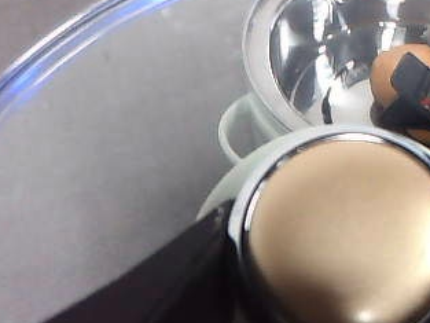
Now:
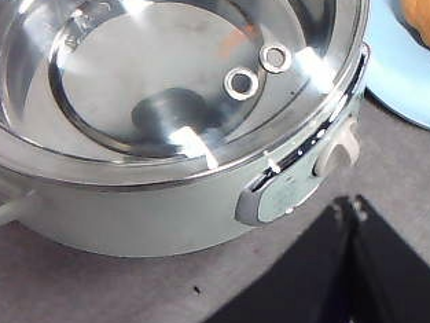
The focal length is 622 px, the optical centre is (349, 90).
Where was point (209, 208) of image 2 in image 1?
hidden
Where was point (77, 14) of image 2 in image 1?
[351, 65]
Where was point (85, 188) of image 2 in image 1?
hidden
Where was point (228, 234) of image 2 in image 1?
out of view
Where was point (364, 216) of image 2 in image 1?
on the gripper
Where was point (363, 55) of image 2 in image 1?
out of view
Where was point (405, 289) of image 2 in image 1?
on the gripper
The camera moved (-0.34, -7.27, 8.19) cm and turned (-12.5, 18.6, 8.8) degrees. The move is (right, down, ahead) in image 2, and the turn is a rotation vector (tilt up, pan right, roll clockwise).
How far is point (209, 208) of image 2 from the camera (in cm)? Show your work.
Same point in image 1: hidden, so can't triangulate
Depth ≈ 31.8 cm
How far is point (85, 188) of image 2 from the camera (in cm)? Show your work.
Same point in image 1: hidden, so can't triangulate
Depth ≈ 27.8 cm
